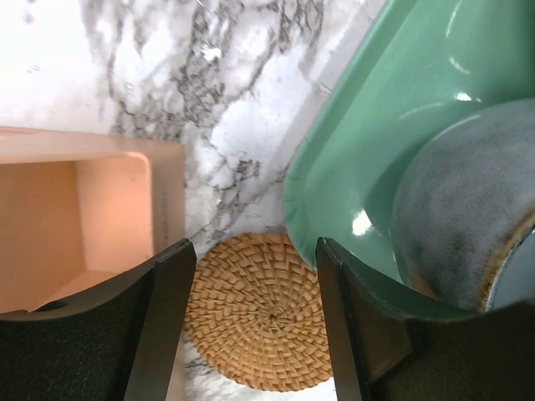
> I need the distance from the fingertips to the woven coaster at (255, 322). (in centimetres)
6.6 centimetres
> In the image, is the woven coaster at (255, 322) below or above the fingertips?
below
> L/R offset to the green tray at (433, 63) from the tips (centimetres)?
8.1 centimetres right
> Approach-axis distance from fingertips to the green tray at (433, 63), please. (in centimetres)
6.1 centimetres
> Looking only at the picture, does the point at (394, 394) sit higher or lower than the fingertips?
lower
